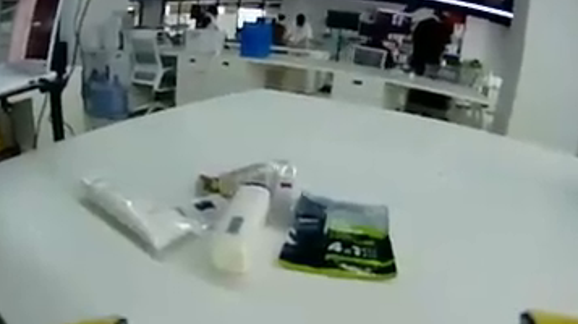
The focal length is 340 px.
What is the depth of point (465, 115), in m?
3.195
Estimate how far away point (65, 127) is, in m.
1.638
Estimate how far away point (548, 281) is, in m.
0.313
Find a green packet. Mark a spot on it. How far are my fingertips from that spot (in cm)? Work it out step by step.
Where the fingertips would meet: at (352, 307), depth ~ 12.8 cm
Green packet: at (335, 238), depth ~ 36.4 cm
Ahead = object depth - fingertip depth = 36.4 - 12.8 = 23.6 cm
Right of the fingertips ~ 0.2 cm
Down from the fingertips ~ 2.1 cm
Straight-line distance = sqrt(ahead**2 + right**2 + down**2) = sqrt(23.6**2 + 0.2**2 + 2.1**2) = 23.7 cm
